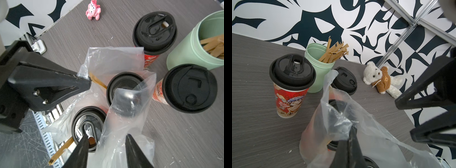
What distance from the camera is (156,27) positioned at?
196 millimetres

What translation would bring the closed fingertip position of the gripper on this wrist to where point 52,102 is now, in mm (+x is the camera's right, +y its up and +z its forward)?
(-82, 27, 36)

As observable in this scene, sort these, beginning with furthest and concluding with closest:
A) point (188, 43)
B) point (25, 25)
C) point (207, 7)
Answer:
point (25, 25), point (207, 7), point (188, 43)

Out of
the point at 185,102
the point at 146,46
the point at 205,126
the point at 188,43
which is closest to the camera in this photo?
the point at 185,102

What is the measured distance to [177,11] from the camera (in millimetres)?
373

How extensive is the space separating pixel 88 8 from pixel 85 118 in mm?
427

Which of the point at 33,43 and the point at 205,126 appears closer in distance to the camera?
the point at 205,126

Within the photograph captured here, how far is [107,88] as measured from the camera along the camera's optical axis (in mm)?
175

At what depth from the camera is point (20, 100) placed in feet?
0.349

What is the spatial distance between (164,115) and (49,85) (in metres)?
0.359

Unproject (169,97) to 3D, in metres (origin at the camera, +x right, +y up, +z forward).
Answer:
(0.110, -0.024, 0.185)

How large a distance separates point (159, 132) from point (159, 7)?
1.468 feet

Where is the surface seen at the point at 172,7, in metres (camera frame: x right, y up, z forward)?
(0.237, 0.277, 0.379)

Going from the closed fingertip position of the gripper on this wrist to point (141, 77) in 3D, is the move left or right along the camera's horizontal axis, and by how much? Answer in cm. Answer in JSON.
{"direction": "right", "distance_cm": 5.5}

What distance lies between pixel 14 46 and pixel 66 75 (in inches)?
3.12

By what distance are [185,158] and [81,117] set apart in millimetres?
360

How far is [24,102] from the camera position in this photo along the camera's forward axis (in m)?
0.113

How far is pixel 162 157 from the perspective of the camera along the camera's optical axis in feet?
1.052

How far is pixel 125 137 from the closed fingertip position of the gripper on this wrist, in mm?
76

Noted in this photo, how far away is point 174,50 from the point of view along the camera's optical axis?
295mm

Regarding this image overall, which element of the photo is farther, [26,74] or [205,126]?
[205,126]

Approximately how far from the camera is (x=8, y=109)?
0.091m

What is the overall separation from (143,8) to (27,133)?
0.716 metres

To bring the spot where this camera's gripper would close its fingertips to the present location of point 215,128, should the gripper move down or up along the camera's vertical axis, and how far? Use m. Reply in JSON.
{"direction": "down", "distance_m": 0.080}

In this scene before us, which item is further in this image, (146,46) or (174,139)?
(174,139)

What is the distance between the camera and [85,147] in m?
0.076

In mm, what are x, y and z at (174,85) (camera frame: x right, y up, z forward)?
(113, -2, 175)
